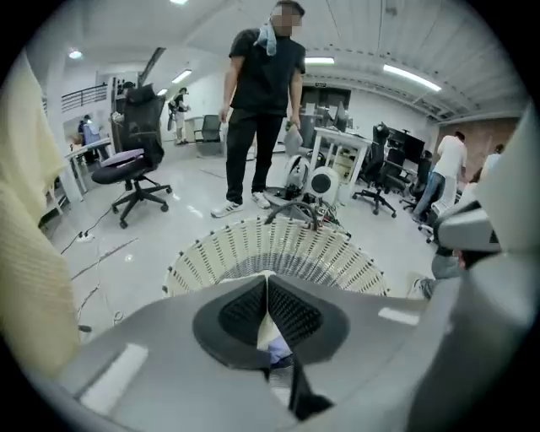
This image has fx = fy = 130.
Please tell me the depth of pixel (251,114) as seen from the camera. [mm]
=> 703 millimetres
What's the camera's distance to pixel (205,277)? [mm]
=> 267 millimetres
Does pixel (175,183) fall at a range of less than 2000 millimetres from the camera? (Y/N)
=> Y
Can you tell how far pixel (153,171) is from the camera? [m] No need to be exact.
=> 1.79 metres
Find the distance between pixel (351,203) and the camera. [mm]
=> 1466 millimetres
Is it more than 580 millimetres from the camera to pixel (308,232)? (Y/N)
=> N
